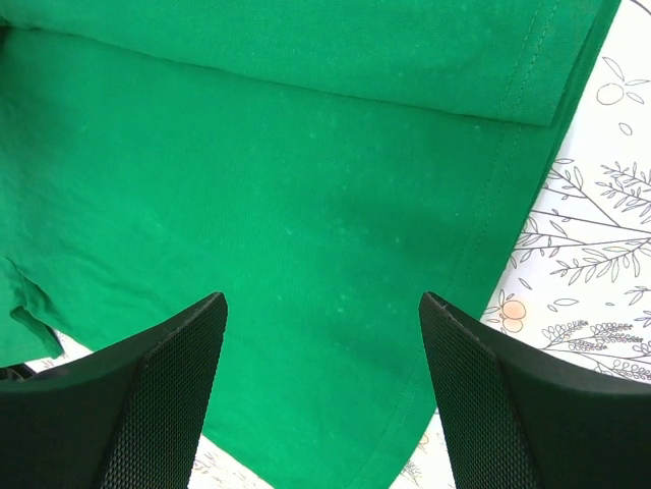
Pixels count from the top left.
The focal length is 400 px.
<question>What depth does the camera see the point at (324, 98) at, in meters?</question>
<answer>The camera is 0.204 meters from the point at (324, 98).</answer>
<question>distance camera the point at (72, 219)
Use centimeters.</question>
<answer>It's 34.1 centimeters away.</answer>
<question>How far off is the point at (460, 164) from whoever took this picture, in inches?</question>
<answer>7.1 inches or so.</answer>
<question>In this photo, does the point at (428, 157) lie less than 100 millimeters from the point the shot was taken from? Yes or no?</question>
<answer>no</answer>
